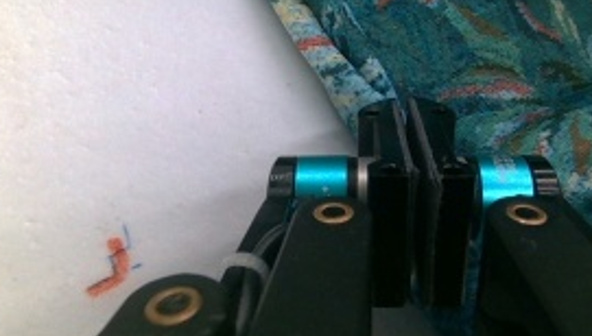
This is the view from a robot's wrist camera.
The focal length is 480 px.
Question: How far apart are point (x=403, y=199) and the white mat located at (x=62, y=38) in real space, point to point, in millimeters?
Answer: approx. 96mm

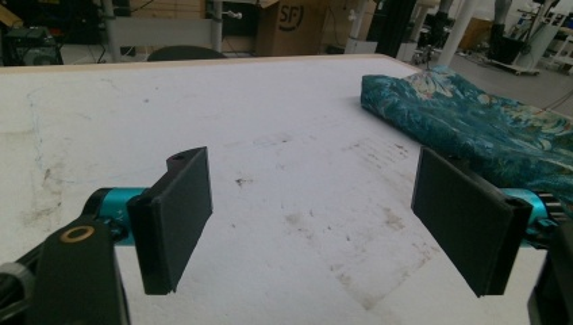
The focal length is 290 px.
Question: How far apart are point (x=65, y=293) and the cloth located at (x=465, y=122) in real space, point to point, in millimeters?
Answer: approx. 431mm

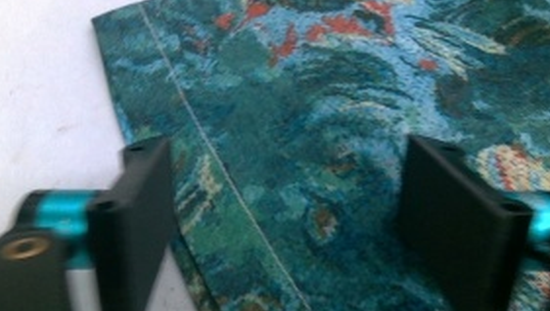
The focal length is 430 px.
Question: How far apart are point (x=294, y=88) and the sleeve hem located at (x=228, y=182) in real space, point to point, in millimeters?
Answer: approx. 37mm

